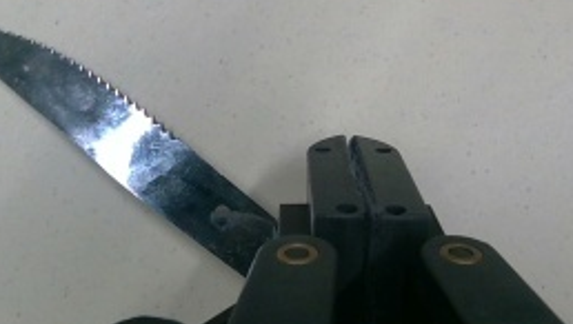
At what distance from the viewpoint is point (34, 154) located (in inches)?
4.17

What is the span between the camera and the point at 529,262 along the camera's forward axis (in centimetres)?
10.7

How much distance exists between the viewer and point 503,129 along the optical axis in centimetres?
11.3

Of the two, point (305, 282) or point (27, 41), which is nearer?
point (305, 282)

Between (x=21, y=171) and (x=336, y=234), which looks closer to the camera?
(x=336, y=234)

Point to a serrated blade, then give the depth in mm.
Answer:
(112, 136), 108 mm

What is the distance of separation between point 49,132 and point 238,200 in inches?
1.70

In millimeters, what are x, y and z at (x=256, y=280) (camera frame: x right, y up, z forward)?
(-4, -16, 66)

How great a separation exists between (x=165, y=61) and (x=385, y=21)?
5.3cm

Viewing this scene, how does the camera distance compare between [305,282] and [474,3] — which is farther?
[474,3]

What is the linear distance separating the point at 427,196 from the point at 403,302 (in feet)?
0.128

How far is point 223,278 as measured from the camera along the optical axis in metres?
0.101

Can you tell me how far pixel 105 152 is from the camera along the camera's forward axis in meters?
0.107

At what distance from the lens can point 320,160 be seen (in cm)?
9.4

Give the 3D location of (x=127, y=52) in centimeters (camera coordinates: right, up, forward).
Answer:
(-3.5, 2.4, 11.2)

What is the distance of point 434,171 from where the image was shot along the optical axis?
110 mm

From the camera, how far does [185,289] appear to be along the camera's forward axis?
0.102m

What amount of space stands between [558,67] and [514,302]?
8.2 cm
